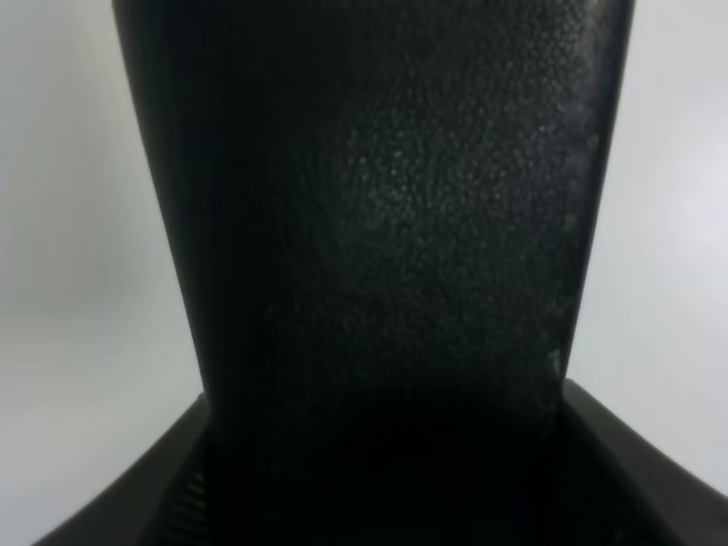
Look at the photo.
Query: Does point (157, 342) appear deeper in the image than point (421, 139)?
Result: yep
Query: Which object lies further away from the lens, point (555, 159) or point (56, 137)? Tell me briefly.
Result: Point (56, 137), by depth.
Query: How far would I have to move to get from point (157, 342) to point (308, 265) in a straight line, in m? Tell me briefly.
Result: That's roughly 0.164m.
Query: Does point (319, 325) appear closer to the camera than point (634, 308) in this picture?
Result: yep
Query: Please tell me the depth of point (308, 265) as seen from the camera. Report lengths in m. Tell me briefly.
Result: Close to 0.093m.
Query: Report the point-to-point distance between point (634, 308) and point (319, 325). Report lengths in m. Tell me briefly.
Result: Close to 0.191m.
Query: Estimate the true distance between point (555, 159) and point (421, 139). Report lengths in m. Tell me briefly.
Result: Approximately 0.018m.
